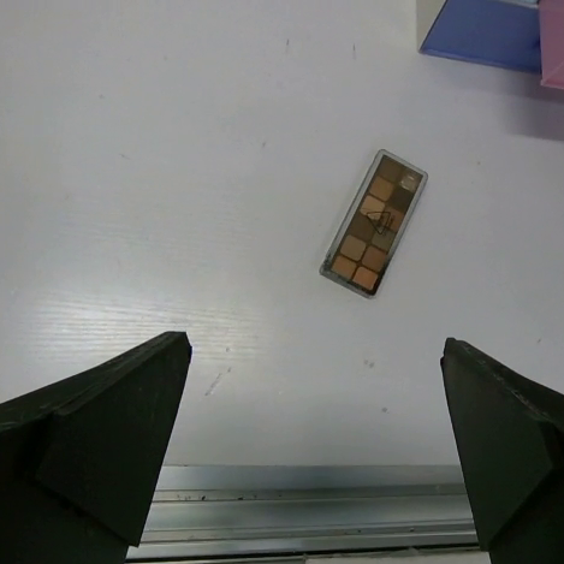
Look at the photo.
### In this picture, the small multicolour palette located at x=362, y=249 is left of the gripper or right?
right

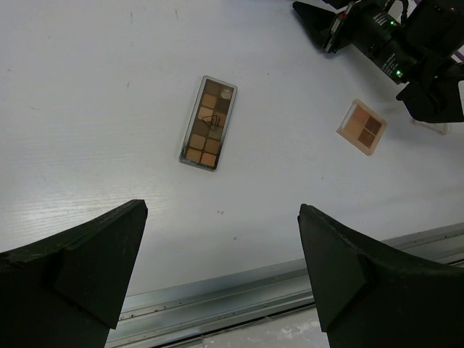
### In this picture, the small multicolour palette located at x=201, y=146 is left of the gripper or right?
left

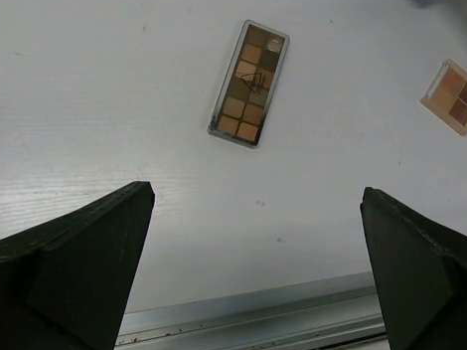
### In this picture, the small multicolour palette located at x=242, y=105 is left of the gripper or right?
left

